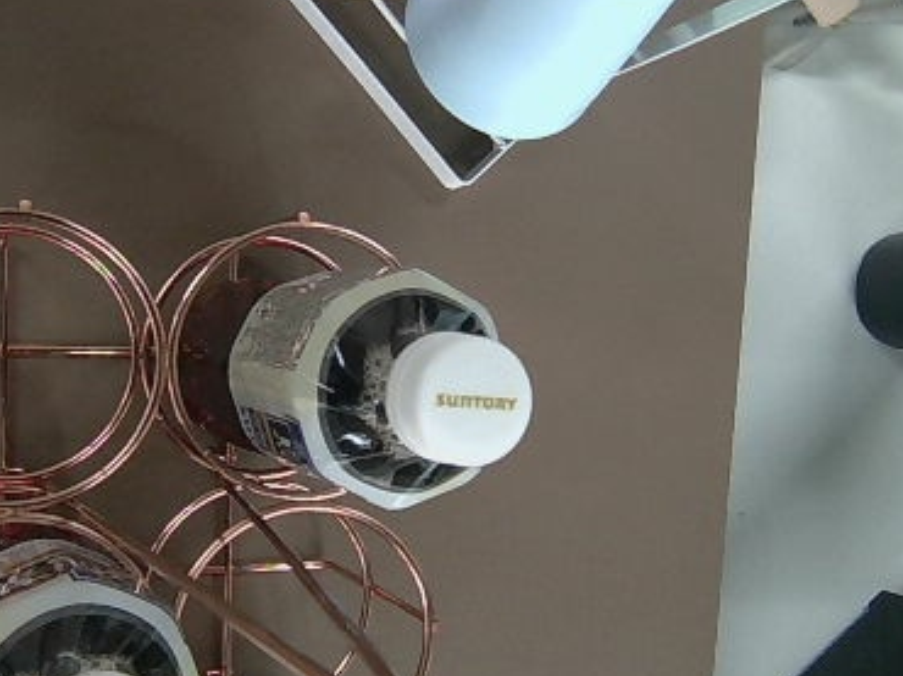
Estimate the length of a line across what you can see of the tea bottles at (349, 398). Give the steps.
Actual span ≈ 5.7 cm
Edge pixels: (317, 473), (404, 271)
Apparent span = √((404 − 317)² + (473 − 271)²) = 220 px
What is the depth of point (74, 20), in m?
0.441
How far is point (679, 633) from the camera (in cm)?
53.3
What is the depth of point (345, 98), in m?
0.476
